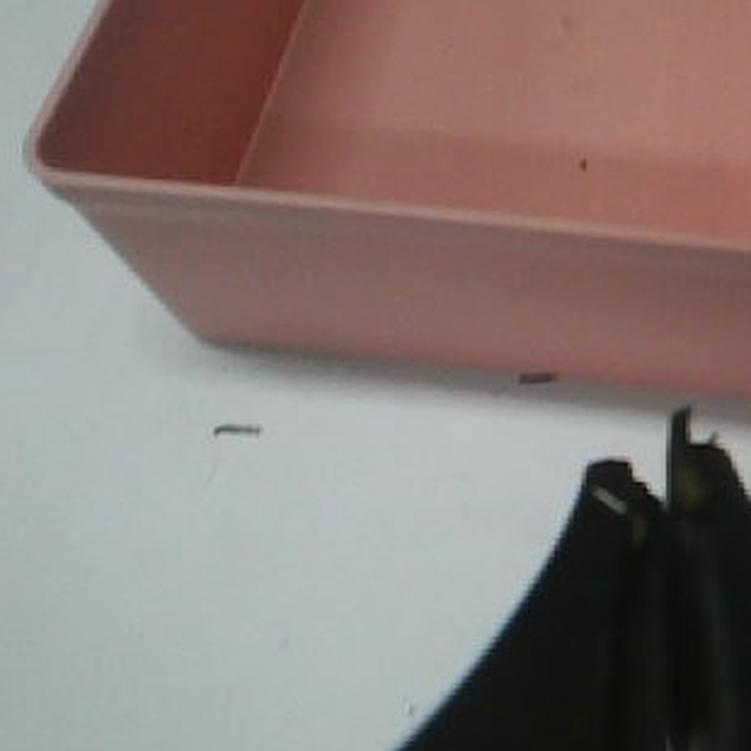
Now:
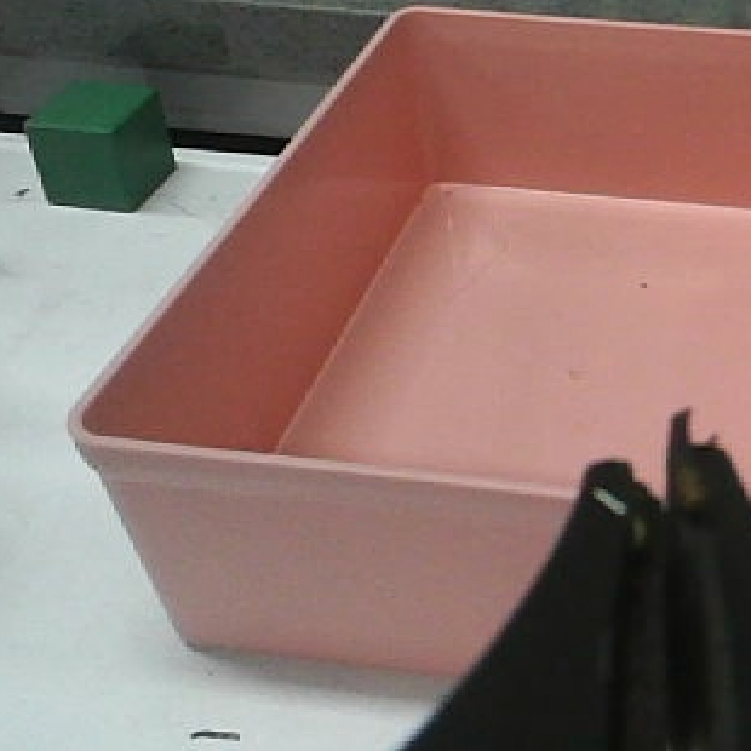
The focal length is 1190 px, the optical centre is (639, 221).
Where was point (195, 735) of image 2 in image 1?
[218, 431]
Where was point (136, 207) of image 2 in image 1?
out of view
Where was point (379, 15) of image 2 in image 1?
out of view
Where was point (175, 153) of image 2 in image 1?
out of view
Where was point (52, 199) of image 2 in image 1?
out of view
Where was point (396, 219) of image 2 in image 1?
out of view
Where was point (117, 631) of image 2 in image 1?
[126, 324]
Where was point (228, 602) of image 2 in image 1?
[230, 312]
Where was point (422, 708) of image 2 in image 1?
[437, 394]
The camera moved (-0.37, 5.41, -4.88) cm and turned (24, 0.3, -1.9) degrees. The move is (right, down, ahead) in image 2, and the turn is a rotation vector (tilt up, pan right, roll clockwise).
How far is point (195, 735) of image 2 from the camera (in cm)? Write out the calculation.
In image 1: (218, 431)
Lens distortion: small
With the camera's turn undone = (218, 431) rotated by (-24, -0.3, 1.9) degrees = (115, 1006)
Disparity in y = 1006 - 735 = 271 px
Pixels from centre = 1006 - 221 = 785 px
Depth = (focal length × move down - pixels from centre × move ahead) / disparity = (1190 × 5.41 - 785 × (-4.88)) / 271 = (6437.9 - (-3830.8)) / 271 = 10268.7 / 271 = 37.9 cm
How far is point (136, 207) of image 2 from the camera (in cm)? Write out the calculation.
In image 1: out of view, so can't triangulate
Depth ≈ 63.0 cm
